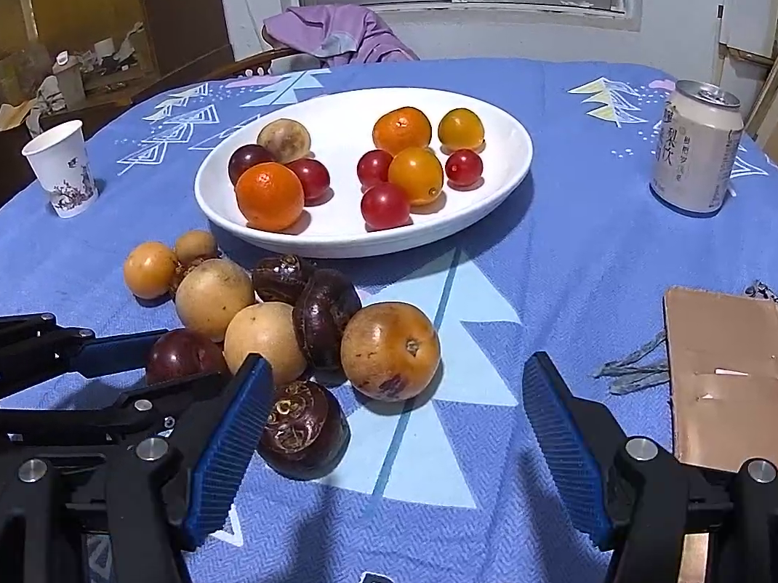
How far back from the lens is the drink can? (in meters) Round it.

It's roughly 0.25 meters from the lens.

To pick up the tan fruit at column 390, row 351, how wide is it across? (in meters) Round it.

0.04 meters wide.

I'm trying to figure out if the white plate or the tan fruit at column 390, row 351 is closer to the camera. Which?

The nearer one is the tan fruit.

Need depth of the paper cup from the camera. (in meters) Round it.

It's 0.33 meters away.

